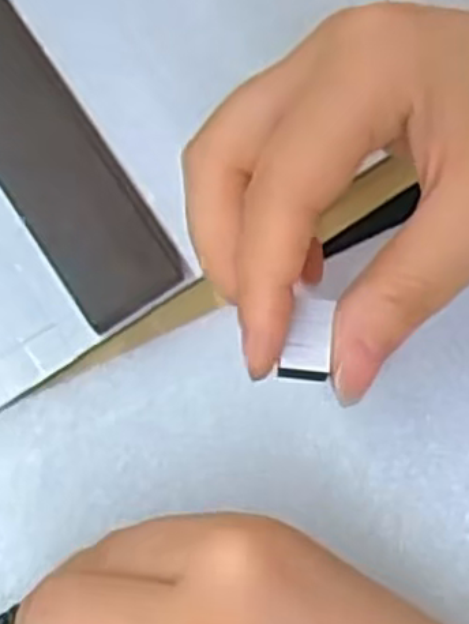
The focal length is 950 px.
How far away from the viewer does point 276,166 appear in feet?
0.672

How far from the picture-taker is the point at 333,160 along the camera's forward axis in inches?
7.99

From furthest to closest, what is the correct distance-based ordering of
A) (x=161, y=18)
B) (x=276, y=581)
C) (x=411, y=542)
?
(x=161, y=18) → (x=411, y=542) → (x=276, y=581)

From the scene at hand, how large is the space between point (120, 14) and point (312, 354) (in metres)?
0.145

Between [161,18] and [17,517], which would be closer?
[17,517]

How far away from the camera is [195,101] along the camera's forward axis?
29.8 centimetres

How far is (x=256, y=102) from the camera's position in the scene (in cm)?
21.9

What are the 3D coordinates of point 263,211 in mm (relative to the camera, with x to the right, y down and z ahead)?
(6, -22, 207)

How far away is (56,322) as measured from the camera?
0.930 ft

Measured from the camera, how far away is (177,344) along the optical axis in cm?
27.5

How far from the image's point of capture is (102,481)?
0.270 meters

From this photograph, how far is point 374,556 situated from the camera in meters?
0.267

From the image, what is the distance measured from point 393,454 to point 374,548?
2.7 cm

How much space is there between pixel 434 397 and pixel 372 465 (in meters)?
0.027

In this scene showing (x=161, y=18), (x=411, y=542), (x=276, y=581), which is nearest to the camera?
(x=276, y=581)

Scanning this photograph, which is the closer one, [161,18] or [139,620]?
[139,620]

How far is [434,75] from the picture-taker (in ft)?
0.662

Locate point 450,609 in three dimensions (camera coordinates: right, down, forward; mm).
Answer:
(60, 83, 264)

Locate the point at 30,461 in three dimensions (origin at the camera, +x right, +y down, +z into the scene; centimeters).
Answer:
(-5.8, 4.2, 27.1)

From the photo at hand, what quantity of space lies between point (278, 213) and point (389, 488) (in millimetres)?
101

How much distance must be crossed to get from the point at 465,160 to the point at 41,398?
138mm

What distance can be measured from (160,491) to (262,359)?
76 millimetres

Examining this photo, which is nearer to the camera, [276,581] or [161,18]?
[276,581]
